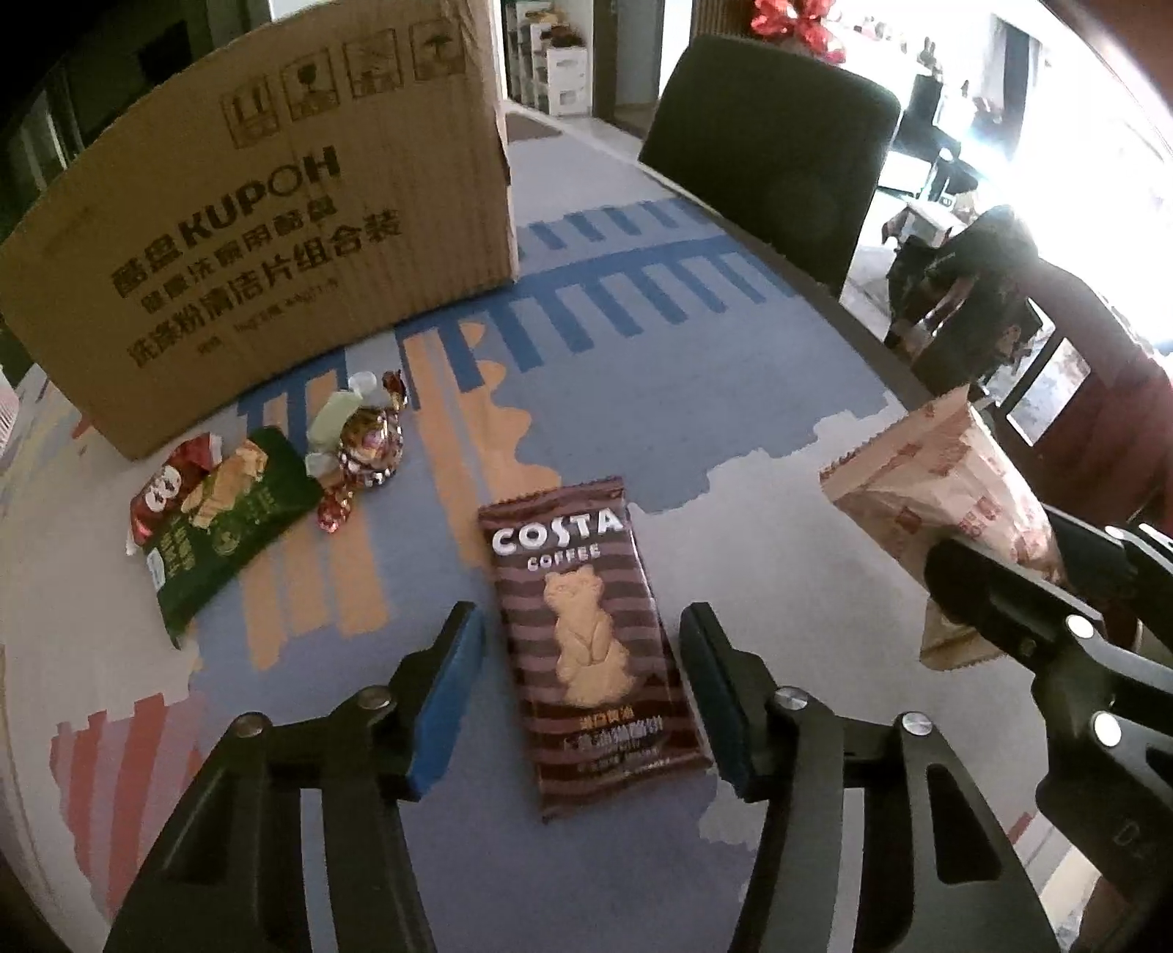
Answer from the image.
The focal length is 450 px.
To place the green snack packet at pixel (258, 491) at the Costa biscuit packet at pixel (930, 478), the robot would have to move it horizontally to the right in the image.
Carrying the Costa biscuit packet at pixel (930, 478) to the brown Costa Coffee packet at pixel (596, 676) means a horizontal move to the left in the frame.
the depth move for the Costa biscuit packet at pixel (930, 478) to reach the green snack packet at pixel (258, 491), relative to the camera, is farther
